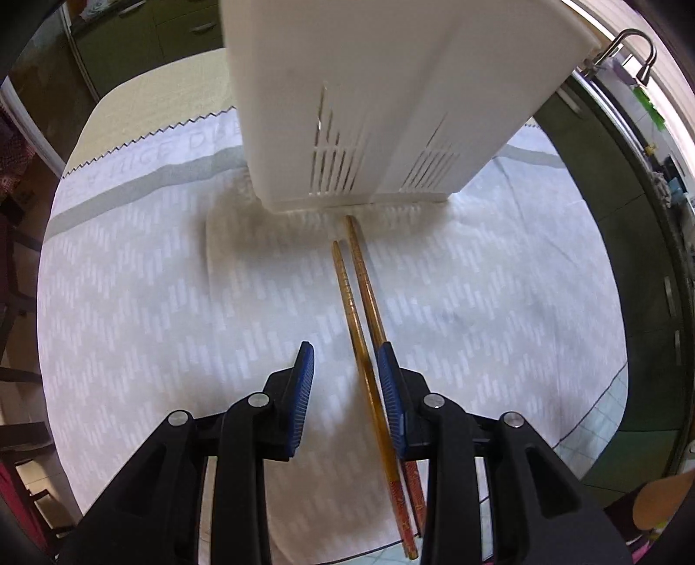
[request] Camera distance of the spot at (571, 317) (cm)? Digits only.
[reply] 18
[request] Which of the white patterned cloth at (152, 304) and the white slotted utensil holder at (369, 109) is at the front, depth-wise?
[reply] white slotted utensil holder
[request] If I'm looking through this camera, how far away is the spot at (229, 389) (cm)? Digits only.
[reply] 13
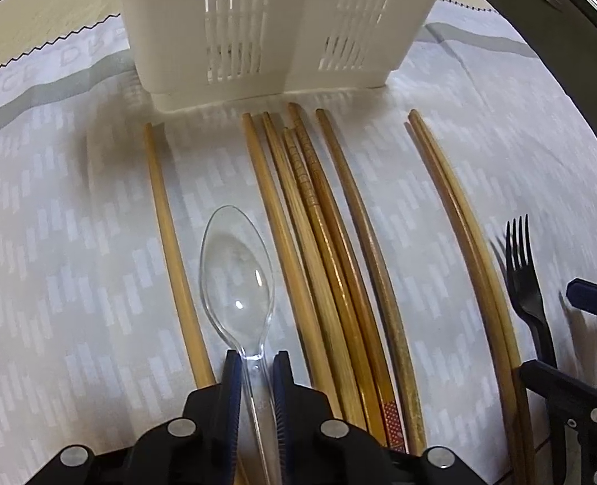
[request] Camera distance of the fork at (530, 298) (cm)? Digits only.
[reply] 15
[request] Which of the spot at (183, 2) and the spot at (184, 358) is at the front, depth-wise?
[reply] spot at (183, 2)
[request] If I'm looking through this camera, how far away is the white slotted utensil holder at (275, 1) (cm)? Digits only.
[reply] 10
